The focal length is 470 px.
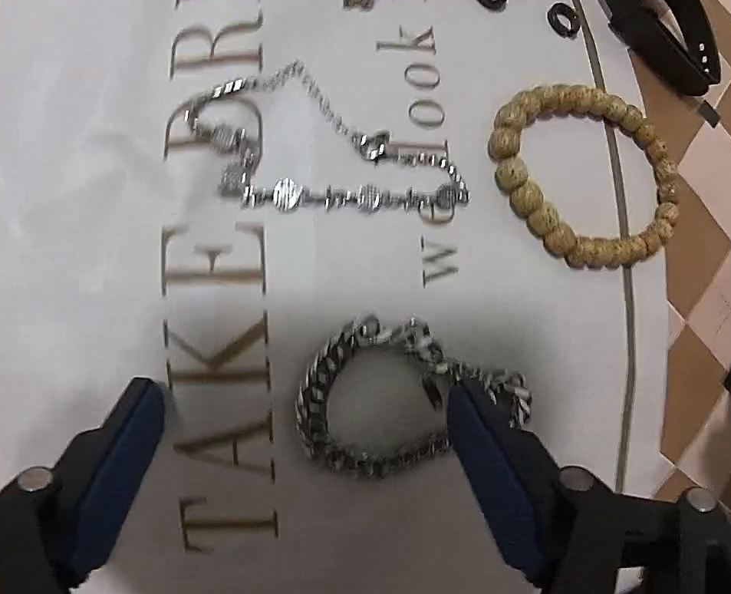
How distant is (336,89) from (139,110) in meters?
0.058

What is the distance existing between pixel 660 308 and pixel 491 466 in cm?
11.2

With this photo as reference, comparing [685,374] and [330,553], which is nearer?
[330,553]

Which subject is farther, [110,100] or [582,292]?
[582,292]

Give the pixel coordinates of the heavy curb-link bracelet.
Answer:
(380,400)

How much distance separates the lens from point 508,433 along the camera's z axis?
9.4cm

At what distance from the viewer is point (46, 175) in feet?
0.359

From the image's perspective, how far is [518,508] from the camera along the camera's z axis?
0.251 ft

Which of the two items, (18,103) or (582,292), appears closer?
(18,103)

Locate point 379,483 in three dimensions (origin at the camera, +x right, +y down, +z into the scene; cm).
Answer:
(0.5, 5.5, 13.1)

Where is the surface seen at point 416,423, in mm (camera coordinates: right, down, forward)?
(15, 37, 133)

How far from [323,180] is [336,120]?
0.061 feet

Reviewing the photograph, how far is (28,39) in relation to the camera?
0.348 feet

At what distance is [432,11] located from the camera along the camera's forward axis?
136 millimetres

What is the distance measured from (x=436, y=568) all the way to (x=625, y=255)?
0.121 meters

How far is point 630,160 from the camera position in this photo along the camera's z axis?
153 millimetres

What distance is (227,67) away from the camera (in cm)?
12.1

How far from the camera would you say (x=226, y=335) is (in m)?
0.121
